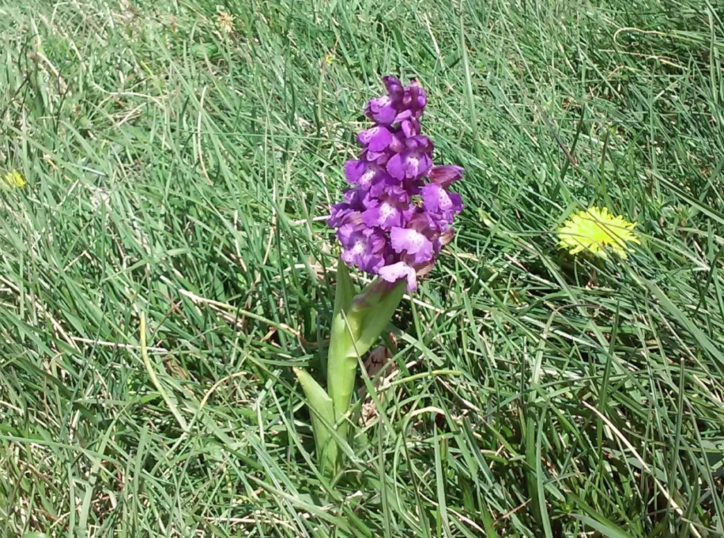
For this image, determine the depth of the yellow dandelion flower located at (x=597, y=233).
[A] 1.03 meters
[B] 4.97 meters
[C] 2.26 meters
[D] 0.47 meters
D
Give an estimate of the overall length of the yellow dandelion flower located at (x=597, y=233).
[A] 0.23 meters
[B] 0.06 meters
[C] 0.03 meters
[D] 0.12 meters
C
